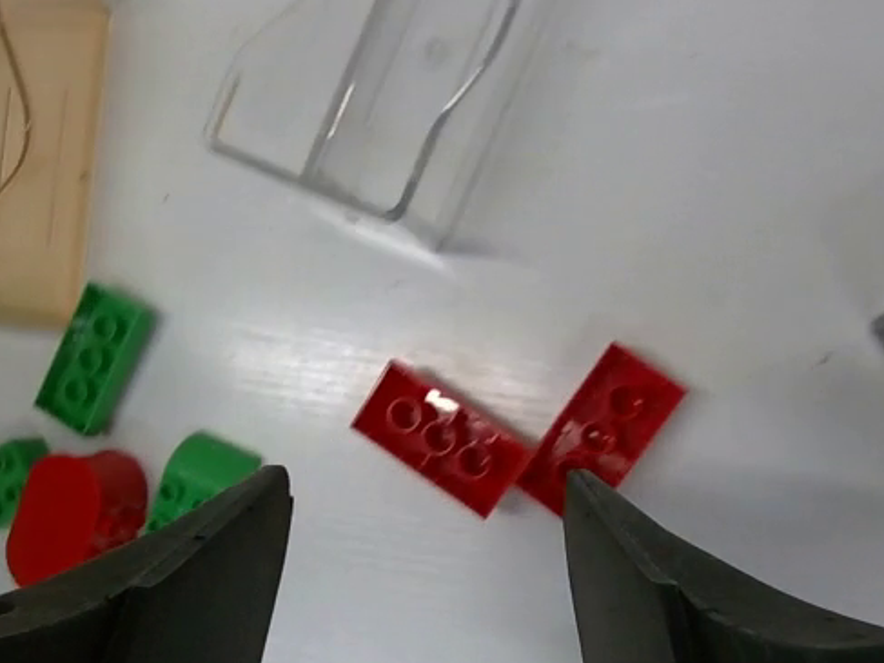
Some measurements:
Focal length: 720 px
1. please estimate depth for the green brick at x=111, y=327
Around 31.6 centimetres
